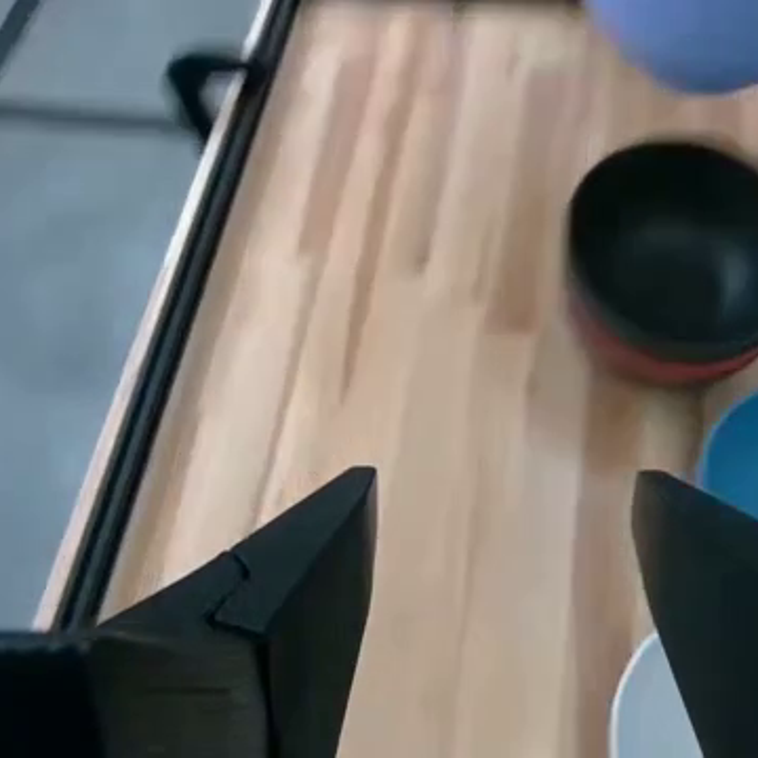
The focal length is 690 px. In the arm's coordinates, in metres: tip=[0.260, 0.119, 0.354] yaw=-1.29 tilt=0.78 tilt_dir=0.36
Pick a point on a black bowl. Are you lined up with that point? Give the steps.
Black bowl: pixel (687, 234)
Where the gripper would land if lowered straight down: (518, 649)
Gap right in the picture ≈ 0.130 m
Gap up in the picture ≈ 0.267 m
Picture right, in the arm's axes = (cos(yaw), sin(yaw)) = (cos(-1.29), sin(-1.29)) = (0.277, -0.961)
Picture up, in the arm's axes = (-sin(yaw), cos(yaw)) = (0.961, 0.277)
Move = gap right · picture right + gap up · picture up = 0.130 · (0.277, -0.961) + 0.267 · (0.961, 0.277) = (0.293, -0.051) m
Target = tip + move = (0.260, 0.119) + (0.293, -0.051) = (0.553, 0.068) m
Length of the move = √(0.293² + (-0.051)²) = 0.297 m
Lined up (within 0.02 m)? 0.297 ≥ 0.02, so no
